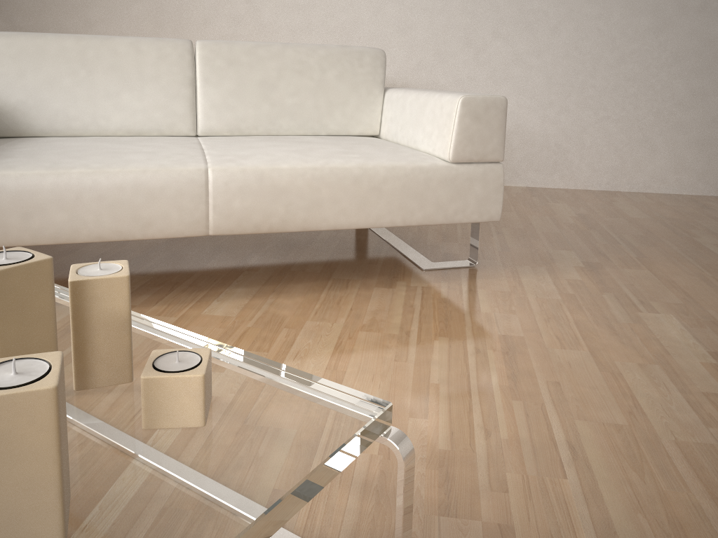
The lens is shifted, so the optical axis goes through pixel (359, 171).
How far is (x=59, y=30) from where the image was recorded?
12.7 ft

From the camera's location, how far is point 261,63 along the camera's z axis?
2250mm

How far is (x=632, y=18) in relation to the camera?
11.1ft

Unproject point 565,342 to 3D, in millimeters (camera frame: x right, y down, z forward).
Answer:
(499, 416, 1484)

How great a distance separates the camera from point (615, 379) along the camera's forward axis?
51.5 inches

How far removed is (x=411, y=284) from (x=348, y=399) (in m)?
1.17

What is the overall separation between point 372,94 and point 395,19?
1.36 m

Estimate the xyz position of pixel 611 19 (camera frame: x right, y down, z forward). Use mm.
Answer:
(1406, -840, 3415)

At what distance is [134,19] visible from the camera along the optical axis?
3788mm

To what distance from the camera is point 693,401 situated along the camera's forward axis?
123cm

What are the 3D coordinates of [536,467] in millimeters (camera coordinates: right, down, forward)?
(291, 486, 1004)

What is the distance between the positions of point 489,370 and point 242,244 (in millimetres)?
1176

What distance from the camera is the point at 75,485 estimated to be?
22.1 inches

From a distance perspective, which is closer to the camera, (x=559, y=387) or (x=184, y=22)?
(x=559, y=387)

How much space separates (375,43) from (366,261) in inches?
73.1

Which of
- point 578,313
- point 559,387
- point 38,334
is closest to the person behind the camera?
point 38,334

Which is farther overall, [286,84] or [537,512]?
[286,84]

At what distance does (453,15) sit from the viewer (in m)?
3.53

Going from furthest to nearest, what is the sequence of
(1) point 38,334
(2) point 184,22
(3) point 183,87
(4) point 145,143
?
(2) point 184,22 → (3) point 183,87 → (4) point 145,143 → (1) point 38,334

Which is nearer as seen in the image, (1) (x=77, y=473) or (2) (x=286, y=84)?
(1) (x=77, y=473)

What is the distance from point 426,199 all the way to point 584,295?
547mm

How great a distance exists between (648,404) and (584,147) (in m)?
2.51

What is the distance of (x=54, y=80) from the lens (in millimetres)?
2035
